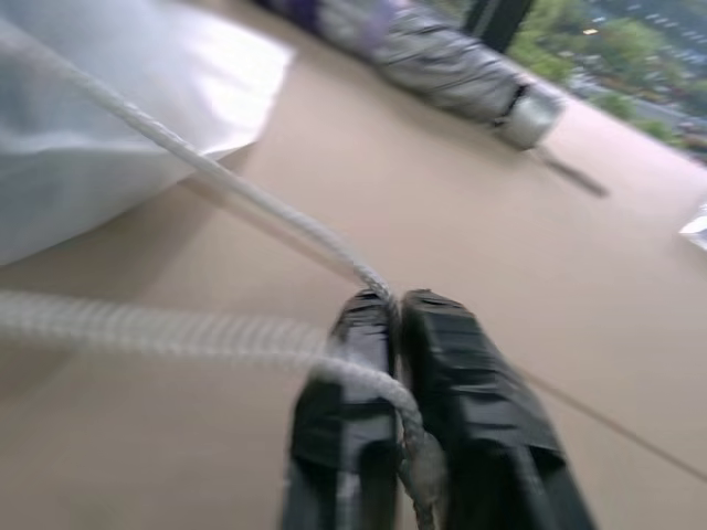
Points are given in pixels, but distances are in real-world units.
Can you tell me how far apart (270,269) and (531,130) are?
0.204 meters

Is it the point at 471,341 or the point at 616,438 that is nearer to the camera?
the point at 471,341

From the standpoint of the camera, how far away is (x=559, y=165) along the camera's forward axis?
0.901 ft

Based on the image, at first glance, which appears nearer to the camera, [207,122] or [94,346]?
[94,346]

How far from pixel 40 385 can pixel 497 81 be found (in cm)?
25.5

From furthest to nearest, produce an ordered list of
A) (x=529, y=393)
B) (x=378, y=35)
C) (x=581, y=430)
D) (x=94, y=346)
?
(x=378, y=35), (x=581, y=430), (x=94, y=346), (x=529, y=393)

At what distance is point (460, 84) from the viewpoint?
9.87 inches

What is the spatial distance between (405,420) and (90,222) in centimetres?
9.4

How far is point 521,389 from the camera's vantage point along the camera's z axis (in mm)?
65

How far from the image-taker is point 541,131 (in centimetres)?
25.7

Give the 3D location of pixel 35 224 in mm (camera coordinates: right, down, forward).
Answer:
(-76, -10, 104)

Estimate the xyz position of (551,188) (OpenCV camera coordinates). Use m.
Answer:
(0.114, -0.044, 0.246)

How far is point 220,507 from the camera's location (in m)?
0.075

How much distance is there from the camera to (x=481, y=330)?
0.074 metres

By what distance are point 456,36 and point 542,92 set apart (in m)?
0.059

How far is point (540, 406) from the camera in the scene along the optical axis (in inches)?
2.54

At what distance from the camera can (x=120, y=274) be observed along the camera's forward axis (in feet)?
0.337

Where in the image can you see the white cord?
[221, 181]
